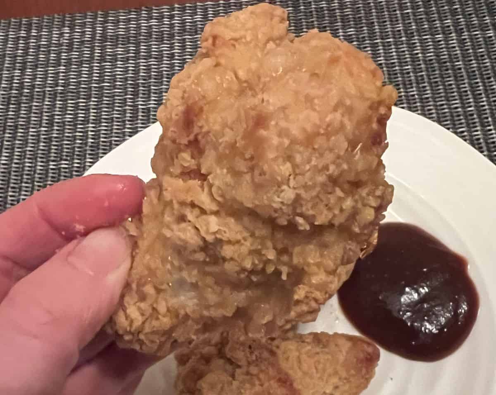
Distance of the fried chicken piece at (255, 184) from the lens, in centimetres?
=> Looking through the camera, the fried chicken piece at (255, 184) is about 21.5 centimetres away.
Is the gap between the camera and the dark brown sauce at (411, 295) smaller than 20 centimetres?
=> nope
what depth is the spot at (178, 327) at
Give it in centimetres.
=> The spot at (178, 327) has a depth from the camera of 23.7 centimetres.
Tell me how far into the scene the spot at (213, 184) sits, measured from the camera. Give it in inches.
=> The camera is separated from the spot at (213, 184) by 8.7 inches.
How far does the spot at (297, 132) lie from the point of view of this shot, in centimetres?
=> The spot at (297, 132) is at a depth of 21.2 centimetres.
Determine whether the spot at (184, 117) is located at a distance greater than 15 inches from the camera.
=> nope
